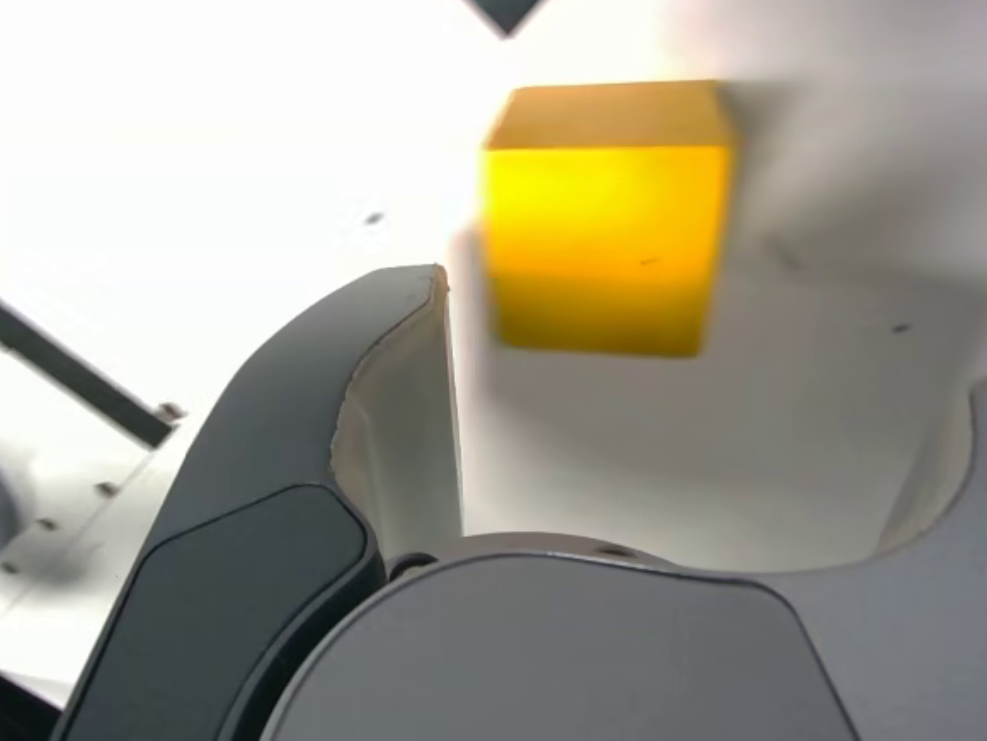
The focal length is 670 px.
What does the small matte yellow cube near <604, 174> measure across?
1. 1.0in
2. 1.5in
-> 2.
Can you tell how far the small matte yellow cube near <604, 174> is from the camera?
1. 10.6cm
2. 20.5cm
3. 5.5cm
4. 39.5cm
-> 1.
